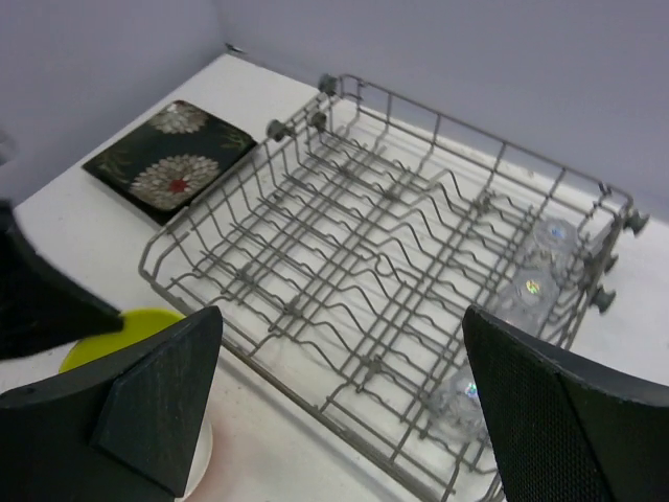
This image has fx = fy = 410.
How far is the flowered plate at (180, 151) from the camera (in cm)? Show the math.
Actual span ≈ 20.1 cm
Opposite edges: (122, 196), (214, 117)
Apparent span = √((214 − 122)² + (196 − 117)²) = 121 px
Depth = focal length × actual span ÷ apparent span = 410 × 20.1 ÷ 121 = 68.1 cm
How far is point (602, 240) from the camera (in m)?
0.52
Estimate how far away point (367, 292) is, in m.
0.54
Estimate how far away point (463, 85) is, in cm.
63.8
